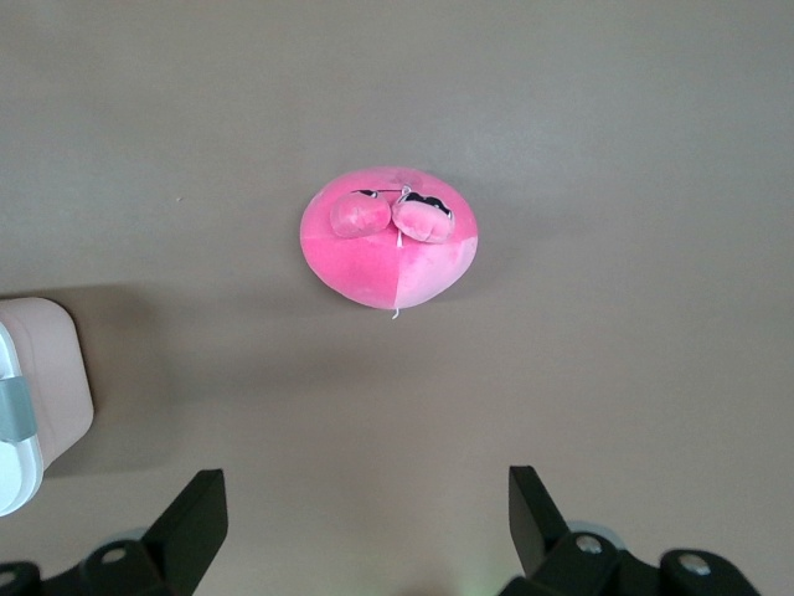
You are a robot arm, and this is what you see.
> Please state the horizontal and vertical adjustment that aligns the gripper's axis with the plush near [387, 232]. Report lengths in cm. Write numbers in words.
Zero centimetres right, nine centimetres up.
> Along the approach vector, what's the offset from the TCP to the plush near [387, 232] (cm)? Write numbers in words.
Twenty-nine centimetres.
